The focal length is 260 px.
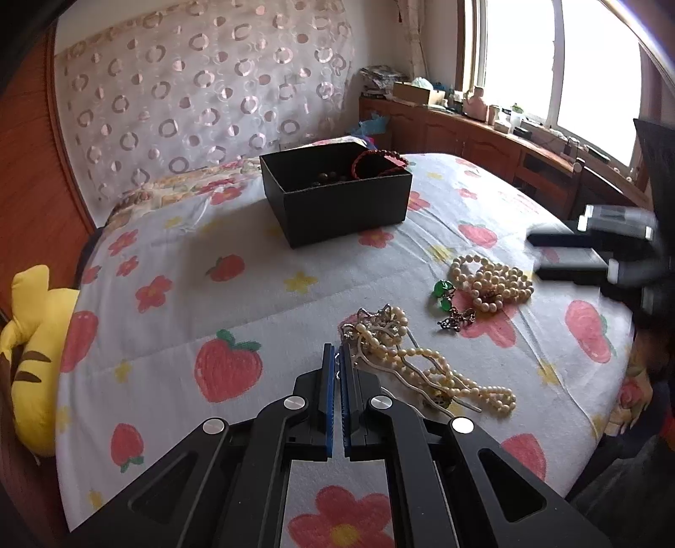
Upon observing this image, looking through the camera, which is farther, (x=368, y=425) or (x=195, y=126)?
(x=195, y=126)

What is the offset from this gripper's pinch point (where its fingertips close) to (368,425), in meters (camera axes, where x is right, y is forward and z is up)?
(0.010, -0.060, -0.007)

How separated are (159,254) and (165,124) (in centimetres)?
187.5

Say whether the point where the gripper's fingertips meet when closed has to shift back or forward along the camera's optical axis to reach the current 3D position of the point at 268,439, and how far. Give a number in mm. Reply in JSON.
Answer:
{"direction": "back", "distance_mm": 71}

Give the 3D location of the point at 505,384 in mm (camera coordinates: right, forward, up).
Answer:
(114, 140, -66)

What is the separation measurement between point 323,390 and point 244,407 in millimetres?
81

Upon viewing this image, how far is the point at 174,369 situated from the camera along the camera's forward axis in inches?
5.91

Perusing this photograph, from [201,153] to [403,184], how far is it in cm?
199.0

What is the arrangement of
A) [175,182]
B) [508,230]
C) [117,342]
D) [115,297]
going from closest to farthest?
[117,342], [115,297], [508,230], [175,182]

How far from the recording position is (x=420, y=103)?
4.609ft

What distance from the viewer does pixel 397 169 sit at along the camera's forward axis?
9.37 inches

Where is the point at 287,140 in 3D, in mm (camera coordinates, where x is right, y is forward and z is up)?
(-411, 1871, 1209)

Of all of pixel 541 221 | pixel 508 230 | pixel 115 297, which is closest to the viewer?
pixel 115 297

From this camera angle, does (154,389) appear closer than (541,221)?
Yes

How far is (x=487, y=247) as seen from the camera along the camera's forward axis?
0.242 meters

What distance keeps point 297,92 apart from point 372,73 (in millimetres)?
668

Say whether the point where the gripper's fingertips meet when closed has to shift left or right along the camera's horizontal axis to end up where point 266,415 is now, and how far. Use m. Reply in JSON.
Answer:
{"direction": "left", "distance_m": 0.021}

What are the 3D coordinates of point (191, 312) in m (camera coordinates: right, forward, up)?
(-0.117, 0.186, -0.021)

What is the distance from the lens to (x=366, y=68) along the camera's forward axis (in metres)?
1.636

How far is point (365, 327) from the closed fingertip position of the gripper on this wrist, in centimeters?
4.0

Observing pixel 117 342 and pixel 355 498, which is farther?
pixel 117 342

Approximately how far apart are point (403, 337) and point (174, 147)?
2.098 meters

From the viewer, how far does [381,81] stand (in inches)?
63.45

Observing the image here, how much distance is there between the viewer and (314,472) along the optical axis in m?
0.111

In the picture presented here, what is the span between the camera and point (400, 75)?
5.261 ft

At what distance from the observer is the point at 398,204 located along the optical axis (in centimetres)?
24.8

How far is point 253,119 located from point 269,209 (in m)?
1.885
